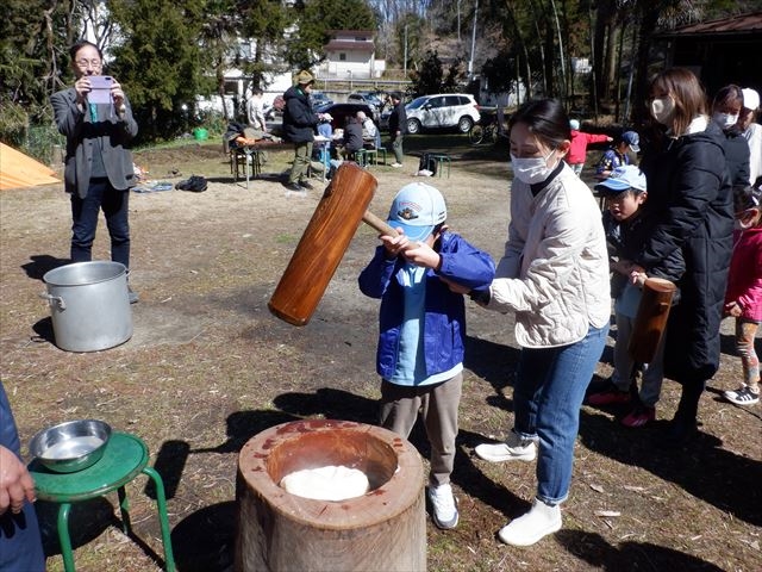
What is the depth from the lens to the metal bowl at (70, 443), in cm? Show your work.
Edges: (30, 452), (112, 431)
True size across the line of sight ≈ 31.7 cm
Size in the image = sqrt((112 - 30)^2 + (452 - 431)^2) = 85 px
Focal length ≈ 630 px
Distance from the camera = focal length * true size / size in the image = 630 * 31.7 / 85 = 235.0 cm
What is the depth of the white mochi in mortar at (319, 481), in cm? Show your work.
Edges: (280, 483), (369, 483)
True size across the line of sight ≈ 29.5 cm
Size in the image = 369 - 280 = 89 px
Distance from the camera = focal length * true size / size in the image = 630 * 29.5 / 89 = 208.8 cm
